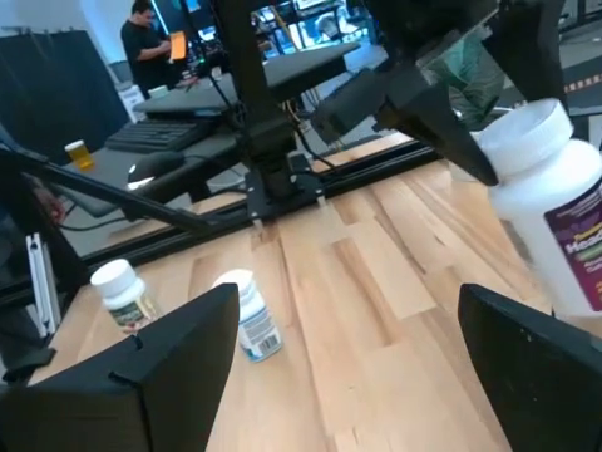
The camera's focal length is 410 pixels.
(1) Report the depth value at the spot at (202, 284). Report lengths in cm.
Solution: 55.7 centimeters
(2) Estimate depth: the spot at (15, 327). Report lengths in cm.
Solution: 65.1 centimeters
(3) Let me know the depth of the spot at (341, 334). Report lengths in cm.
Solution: 39.8 centimeters
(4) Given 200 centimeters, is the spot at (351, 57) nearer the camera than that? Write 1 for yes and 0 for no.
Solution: 1
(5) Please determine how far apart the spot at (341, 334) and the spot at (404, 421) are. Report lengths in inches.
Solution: 4.4 inches
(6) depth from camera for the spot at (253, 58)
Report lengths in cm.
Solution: 52.9 centimeters
